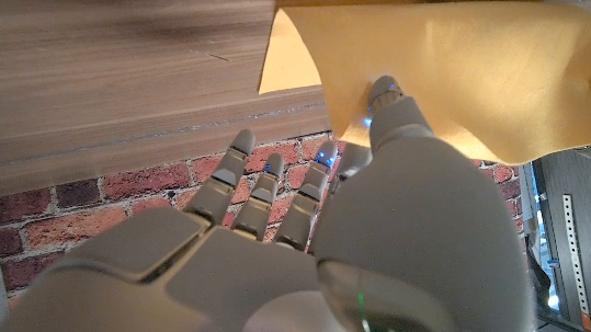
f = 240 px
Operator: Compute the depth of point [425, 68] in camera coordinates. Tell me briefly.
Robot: The distance between the lens and point [425, 68] is 0.158 meters.
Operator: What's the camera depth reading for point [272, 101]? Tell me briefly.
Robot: From where the picture was taken, point [272, 101] is about 0.366 meters away.
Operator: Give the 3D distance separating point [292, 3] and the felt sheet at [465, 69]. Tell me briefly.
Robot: Measured point to point, point [292, 3] and the felt sheet at [465, 69] are 0.126 meters apart.
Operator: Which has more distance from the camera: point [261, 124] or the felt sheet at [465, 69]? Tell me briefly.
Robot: Of the felt sheet at [465, 69] and point [261, 124], the one sitting further away is point [261, 124].
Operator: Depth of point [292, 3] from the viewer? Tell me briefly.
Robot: The camera is separated from point [292, 3] by 0.180 meters.
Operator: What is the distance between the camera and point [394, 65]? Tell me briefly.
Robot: The z-distance from the camera to point [394, 65] is 0.153 meters.
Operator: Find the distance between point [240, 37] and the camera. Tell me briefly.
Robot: From where the picture was taken, point [240, 37] is about 0.205 meters away.
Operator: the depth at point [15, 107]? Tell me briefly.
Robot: The z-distance from the camera to point [15, 107] is 0.231 meters.
